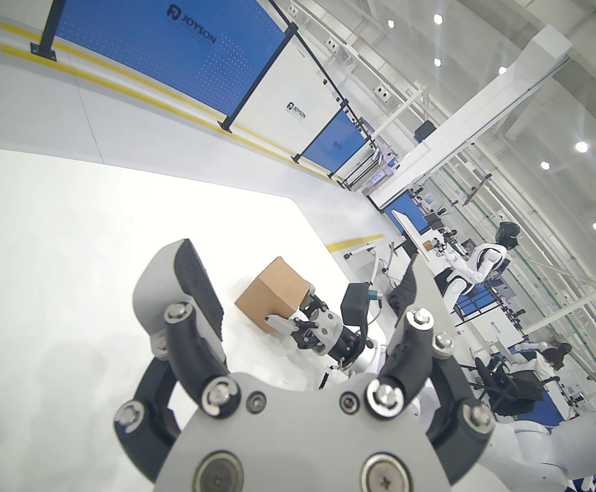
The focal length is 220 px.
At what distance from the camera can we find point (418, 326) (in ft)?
0.255

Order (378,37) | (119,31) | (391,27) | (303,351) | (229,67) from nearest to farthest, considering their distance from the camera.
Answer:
(303,351) → (119,31) → (229,67) → (391,27) → (378,37)

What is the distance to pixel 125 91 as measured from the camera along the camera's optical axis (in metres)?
1.554

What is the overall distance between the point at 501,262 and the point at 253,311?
267.9cm

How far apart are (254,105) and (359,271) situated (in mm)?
2136

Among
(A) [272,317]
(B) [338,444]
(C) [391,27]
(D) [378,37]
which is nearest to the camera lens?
(B) [338,444]

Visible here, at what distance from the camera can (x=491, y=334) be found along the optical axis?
4216 millimetres

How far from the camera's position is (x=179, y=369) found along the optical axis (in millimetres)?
66

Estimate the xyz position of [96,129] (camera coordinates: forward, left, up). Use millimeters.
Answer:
(1201, 1195, 668)

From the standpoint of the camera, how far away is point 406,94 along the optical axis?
15.381 ft

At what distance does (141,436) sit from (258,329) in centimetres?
33.4

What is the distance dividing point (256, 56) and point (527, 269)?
20.530 feet

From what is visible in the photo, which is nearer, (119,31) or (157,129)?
(119,31)

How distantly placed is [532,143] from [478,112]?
1585 mm

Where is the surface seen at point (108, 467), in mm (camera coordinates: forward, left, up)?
(170, 169, -192)

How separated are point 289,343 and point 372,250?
3119 millimetres

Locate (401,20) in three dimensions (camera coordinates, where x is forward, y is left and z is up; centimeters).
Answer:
(384.4, -180.9, 420.6)

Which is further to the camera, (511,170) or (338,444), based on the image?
(511,170)

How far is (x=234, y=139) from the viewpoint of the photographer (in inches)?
97.04

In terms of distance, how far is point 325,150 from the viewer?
3.719m

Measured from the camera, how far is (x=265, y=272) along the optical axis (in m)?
0.354

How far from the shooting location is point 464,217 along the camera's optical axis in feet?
17.014

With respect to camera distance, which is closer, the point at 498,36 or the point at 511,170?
the point at 498,36
